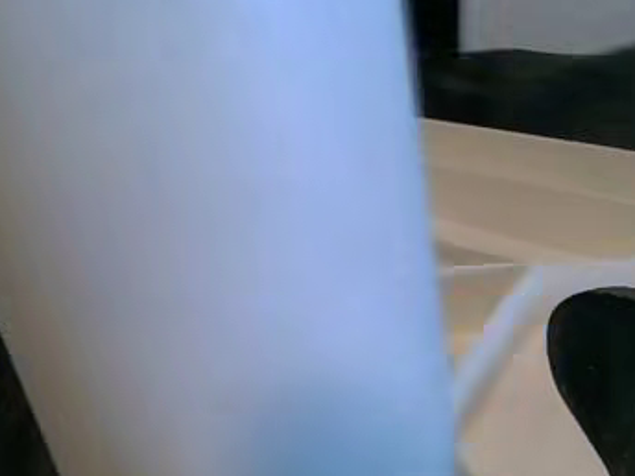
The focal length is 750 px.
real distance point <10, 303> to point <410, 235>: 0.03 m
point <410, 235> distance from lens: 0.06 m
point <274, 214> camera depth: 0.06 m
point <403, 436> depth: 0.07 m
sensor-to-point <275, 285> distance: 0.06 m
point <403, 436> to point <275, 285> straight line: 0.02 m
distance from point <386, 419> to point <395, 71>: 0.03 m
